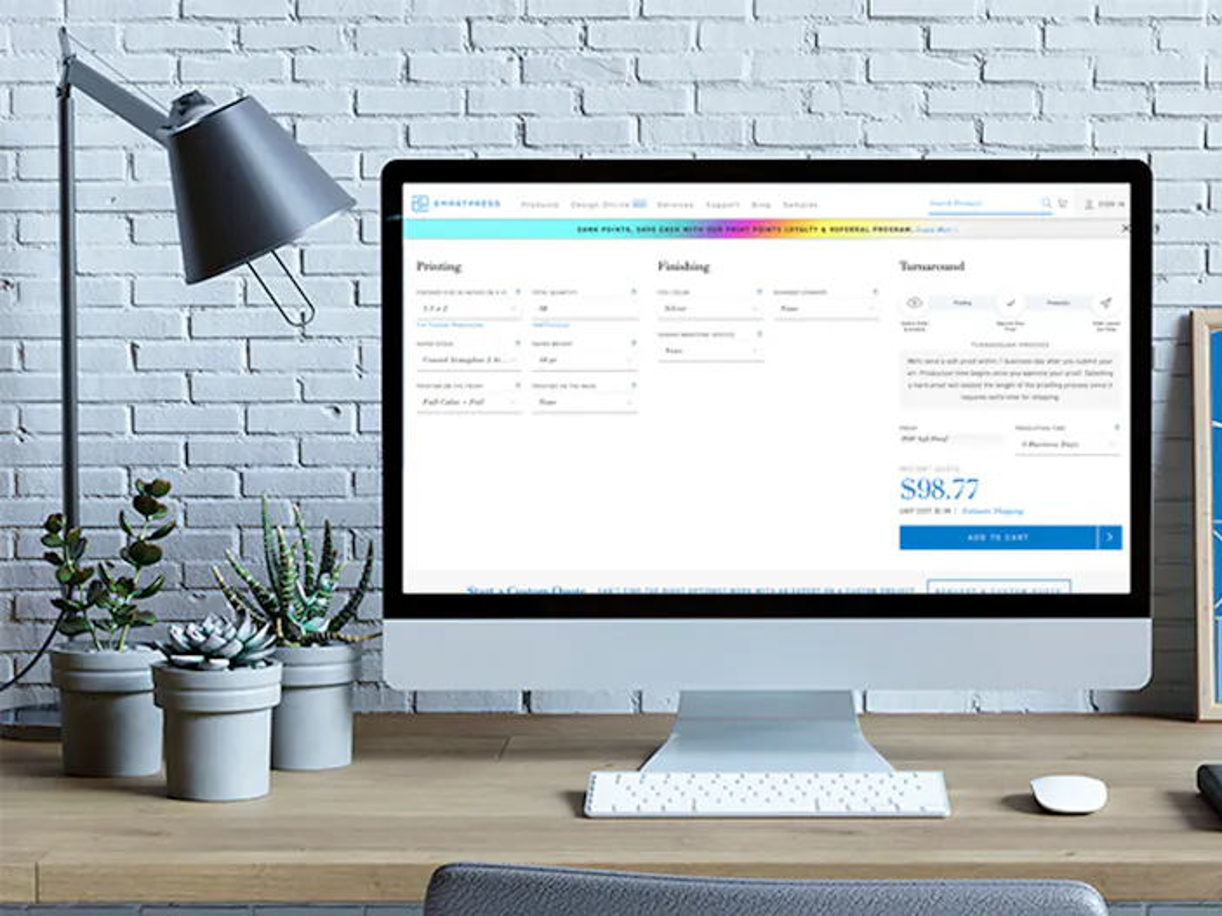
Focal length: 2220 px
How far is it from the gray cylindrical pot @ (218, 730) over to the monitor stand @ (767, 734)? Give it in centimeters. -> It comes to 46.0 cm.
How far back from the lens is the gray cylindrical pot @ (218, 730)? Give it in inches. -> Roughly 70.8 in from the viewpoint.
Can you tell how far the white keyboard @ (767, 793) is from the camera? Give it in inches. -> Close to 69.7 in.
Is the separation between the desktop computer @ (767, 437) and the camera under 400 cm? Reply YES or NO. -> YES.
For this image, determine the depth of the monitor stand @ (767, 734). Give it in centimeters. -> Looks like 192.0 cm.
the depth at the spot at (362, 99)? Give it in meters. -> Depth: 2.224 m.
